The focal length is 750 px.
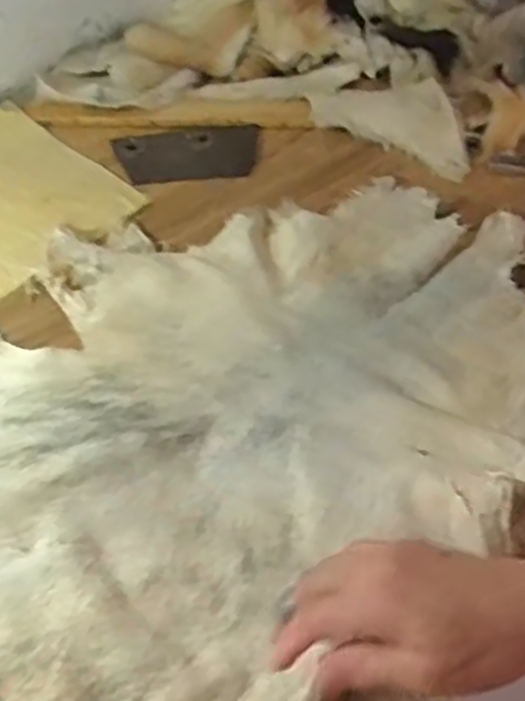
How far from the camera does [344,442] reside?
0.58 metres

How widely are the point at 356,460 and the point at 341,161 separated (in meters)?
0.41

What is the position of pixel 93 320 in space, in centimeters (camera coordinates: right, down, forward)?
(-15.2, -2.7, 67.6)

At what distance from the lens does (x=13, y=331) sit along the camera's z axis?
2.259 ft

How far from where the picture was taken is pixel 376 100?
88.4cm

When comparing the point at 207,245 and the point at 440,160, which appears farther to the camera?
the point at 440,160

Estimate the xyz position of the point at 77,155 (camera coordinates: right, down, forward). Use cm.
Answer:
(-21.6, -22.7, 86.2)

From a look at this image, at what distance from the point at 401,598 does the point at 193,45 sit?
0.78m

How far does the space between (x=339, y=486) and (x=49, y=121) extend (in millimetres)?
597

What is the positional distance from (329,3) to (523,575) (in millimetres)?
783

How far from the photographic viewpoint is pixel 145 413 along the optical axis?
61.2 cm

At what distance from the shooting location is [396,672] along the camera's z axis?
0.39m

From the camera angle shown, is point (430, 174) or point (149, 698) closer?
point (149, 698)

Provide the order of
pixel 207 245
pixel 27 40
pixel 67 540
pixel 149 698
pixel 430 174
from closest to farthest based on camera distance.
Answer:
pixel 149 698, pixel 67 540, pixel 207 245, pixel 430 174, pixel 27 40

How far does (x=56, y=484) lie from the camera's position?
0.56 m

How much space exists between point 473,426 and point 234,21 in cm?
63.2

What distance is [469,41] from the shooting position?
0.87 metres

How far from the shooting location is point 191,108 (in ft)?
2.94

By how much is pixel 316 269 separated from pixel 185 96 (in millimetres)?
339

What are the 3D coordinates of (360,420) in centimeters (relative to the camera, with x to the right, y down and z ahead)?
(7.7, 5.4, 60.0)

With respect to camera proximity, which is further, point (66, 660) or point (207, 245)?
point (207, 245)

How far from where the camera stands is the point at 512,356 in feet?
2.08

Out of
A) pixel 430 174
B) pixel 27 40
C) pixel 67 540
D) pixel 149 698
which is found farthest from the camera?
pixel 27 40
